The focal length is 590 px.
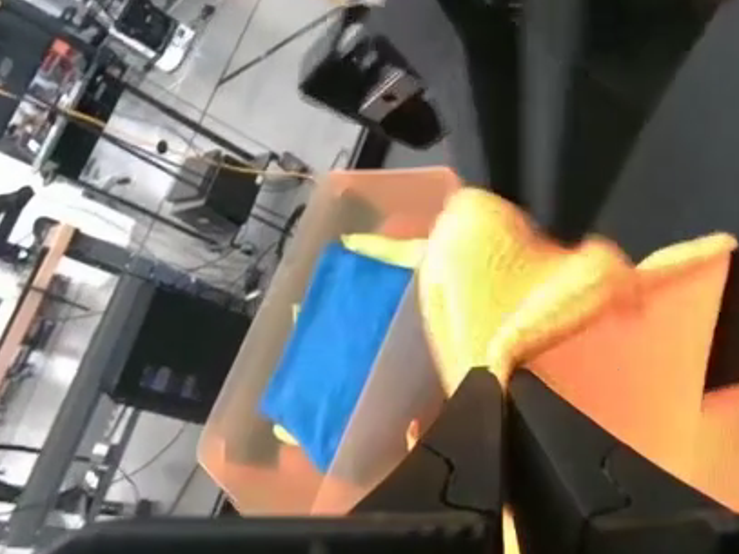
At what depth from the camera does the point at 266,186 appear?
301.7cm

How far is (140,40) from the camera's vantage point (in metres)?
4.848

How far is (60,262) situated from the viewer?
7.804ft

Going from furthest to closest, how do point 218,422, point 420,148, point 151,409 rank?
point 151,409 → point 218,422 → point 420,148

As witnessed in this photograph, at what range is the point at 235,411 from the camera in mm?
496

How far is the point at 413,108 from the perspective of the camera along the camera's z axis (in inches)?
8.65

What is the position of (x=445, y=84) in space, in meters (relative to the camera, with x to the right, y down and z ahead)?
(0.020, -0.048, 0.148)

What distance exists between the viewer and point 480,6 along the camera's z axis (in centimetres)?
15.1

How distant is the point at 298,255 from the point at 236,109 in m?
4.018

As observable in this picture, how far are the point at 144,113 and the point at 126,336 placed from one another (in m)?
1.330

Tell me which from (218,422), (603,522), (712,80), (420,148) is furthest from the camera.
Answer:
(218,422)

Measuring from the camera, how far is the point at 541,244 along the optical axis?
130mm

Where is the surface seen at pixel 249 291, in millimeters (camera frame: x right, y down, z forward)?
(-560, 72, 2912)

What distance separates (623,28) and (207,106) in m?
4.971

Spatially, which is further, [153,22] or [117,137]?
[153,22]

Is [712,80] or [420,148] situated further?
[712,80]

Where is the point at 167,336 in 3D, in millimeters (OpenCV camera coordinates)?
(-765, 234, 2374)

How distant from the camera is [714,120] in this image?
30.4 cm

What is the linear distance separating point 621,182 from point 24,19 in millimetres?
2601

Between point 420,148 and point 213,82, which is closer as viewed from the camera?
point 420,148

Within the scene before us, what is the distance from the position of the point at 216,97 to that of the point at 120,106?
1900mm

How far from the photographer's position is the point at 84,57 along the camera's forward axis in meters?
2.465

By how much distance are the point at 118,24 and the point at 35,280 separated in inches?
126.59
